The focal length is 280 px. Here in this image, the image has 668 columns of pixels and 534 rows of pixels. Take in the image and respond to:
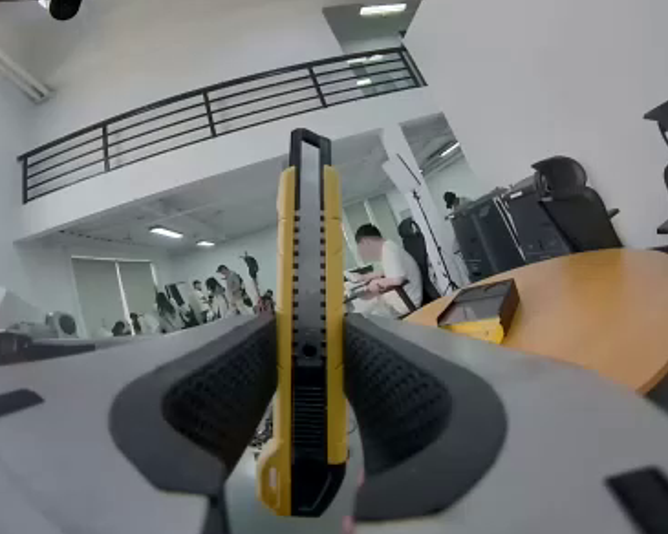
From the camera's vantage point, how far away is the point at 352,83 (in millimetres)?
3428

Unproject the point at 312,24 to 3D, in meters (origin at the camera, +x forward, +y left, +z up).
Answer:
(3.276, 0.290, 3.816)

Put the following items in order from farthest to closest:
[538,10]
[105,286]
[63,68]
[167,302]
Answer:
[167,302]
[105,286]
[63,68]
[538,10]

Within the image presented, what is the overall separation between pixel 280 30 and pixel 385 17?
3102mm

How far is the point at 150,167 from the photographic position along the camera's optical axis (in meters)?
2.848

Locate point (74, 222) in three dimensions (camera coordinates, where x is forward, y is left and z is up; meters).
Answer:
(2.772, 3.434, 0.367)

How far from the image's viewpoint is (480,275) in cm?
295.6

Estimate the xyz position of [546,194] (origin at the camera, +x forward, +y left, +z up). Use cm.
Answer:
(107.0, -96.7, 26.7)

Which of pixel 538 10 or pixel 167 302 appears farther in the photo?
pixel 167 302

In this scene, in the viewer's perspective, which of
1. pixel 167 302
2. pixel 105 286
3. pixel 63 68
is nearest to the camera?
pixel 63 68

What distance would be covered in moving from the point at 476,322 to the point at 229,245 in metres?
6.674

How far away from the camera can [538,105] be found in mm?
2063

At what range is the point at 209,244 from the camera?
21.557 ft

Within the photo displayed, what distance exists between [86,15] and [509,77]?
6.846 metres

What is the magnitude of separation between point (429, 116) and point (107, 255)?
6.405 m

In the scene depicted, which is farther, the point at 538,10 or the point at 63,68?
the point at 63,68

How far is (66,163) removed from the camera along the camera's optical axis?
9.075 feet

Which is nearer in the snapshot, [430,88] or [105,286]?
[430,88]

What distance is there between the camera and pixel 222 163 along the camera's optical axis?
9.871ft

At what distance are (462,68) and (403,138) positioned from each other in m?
1.178

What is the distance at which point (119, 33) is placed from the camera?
2678 mm

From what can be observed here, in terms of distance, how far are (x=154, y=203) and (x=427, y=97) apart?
174.85 inches

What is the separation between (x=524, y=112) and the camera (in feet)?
7.403
